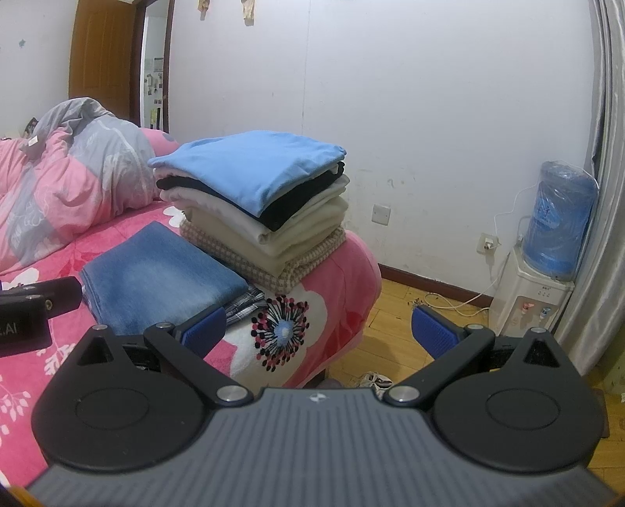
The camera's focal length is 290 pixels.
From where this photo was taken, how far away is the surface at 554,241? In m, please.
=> Roughly 0.770 meters from the viewpoint.
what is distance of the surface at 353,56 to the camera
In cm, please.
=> Maybe 114.5 centimeters.
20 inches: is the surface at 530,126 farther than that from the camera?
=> Yep.
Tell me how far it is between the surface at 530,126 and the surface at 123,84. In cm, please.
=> About 310.0 centimeters.
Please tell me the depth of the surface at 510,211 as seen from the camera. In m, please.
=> 1.048 meters, roughly.
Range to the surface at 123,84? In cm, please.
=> About 201.5 centimeters.
